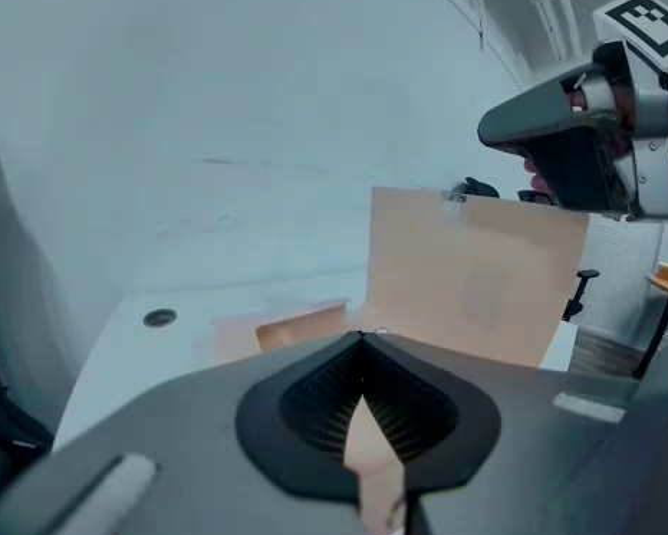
Q: whether pixel column 466, row 400 is farther from the viewer than pixel column 279, row 102
Write 1 for yes and 0 for no.
A: 0
Q: What depth does the camera see pixel column 260, row 75 at? (in inches) Leave out the unit.
A: 16.2
Q: How far away does pixel column 411, row 43 sit from the point where this was shot? (in inches) Leave out the unit.
A: 21.6
Q: So how far away from us is pixel column 369, row 166 in this picture? (in inches) Leave out the unit.
A: 25.8
Q: How far is pixel column 411, row 43 located from pixel column 279, row 102? (in inches) Leave out the unit.
A: 25.7
